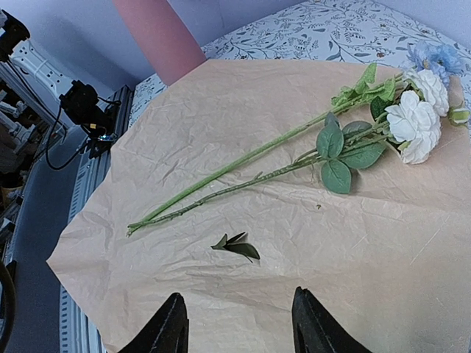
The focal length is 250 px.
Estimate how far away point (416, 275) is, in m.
0.162
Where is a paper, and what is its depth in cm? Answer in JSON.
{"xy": [381, 253], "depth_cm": 20.0}
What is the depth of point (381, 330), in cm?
12.5
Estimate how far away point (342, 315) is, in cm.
15.3
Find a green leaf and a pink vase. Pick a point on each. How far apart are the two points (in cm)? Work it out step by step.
Green leaf: at (335, 174), depth ≈ 25.7 cm
Pink vase: at (165, 40), depth ≈ 46.0 cm
Gap across the image ≈ 37.9 cm
Depth gap = 46.0 - 25.7 = 20.3 cm
Total distance = √(gap across the image² + depth gap²) = √(37.9² + 20.3²) = 43.0 cm
